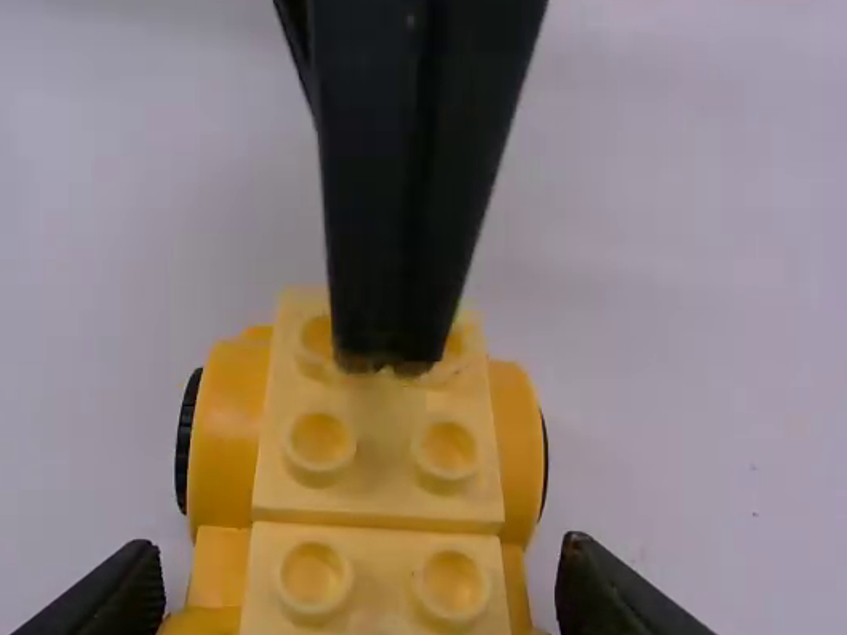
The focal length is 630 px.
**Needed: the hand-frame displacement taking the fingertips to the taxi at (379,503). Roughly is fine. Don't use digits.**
Three millimetres right, twenty millimetres up and eight millimetres back.

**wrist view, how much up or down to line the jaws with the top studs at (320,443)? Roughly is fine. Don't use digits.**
Twenty-five millimetres up.

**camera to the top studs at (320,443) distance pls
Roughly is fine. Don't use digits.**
Eighty-three millimetres.

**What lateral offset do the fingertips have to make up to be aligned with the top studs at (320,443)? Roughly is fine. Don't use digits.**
Five millimetres left.

